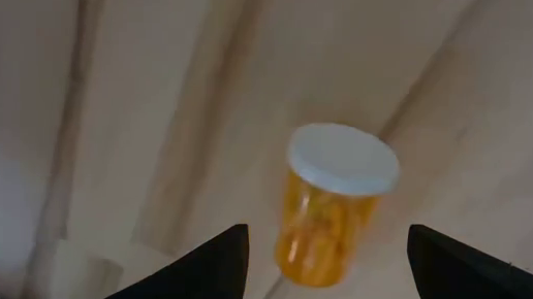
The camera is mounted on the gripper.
Estimate the straight-line distance from the gripper tips to the white cap. Answer in cm. Round it. Spell it out. Answer: Four centimetres.
